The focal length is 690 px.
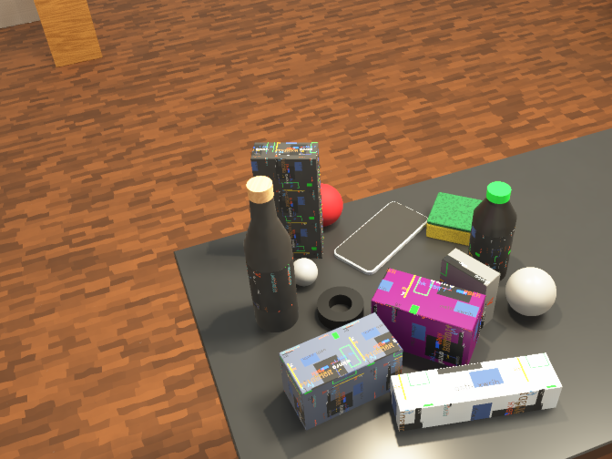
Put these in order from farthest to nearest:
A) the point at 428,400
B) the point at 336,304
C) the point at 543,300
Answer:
the point at 336,304 > the point at 543,300 > the point at 428,400

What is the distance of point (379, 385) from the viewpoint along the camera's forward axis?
2.718 ft

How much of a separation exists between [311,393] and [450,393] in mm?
160

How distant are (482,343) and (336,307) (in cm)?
20.0

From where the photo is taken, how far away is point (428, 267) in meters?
1.003

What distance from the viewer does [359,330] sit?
2.715 feet

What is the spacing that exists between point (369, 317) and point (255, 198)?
202 mm

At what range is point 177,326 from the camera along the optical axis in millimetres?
1963

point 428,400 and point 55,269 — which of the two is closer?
point 428,400

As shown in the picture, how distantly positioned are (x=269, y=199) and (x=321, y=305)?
0.667 feet

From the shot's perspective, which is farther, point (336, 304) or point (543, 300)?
point (336, 304)

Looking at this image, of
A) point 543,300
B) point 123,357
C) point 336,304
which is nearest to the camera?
point 543,300

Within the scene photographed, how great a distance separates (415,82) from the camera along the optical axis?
2872 mm

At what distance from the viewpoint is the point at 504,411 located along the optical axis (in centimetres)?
80.8

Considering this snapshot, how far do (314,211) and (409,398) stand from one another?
30.1cm

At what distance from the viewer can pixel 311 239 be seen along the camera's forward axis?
1.005m

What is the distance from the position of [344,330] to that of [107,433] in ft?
3.639

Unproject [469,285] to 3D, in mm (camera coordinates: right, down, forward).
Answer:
(208, 71, 877)

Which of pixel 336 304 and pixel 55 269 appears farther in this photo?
pixel 55 269

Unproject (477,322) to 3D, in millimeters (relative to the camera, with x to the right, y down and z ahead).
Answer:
(210, 114, 844)

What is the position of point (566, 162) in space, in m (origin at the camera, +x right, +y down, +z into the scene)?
(0.441, -0.113, 1.165)

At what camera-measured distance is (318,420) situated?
0.814 meters

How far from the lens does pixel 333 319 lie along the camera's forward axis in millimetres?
916
